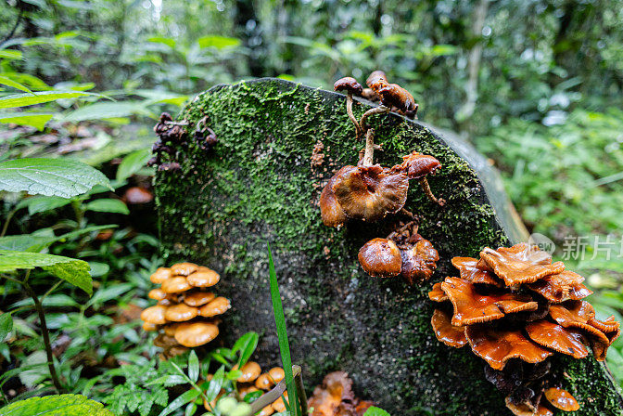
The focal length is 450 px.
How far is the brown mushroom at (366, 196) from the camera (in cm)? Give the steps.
Edges: (332, 190), (408, 190)
Actual size ≈ 5.9 cm
Size in the image = 408 - 332 = 76 px
Distance = focal length × actual size / size in the image = 450 × 5.9 / 76 = 34.9 cm
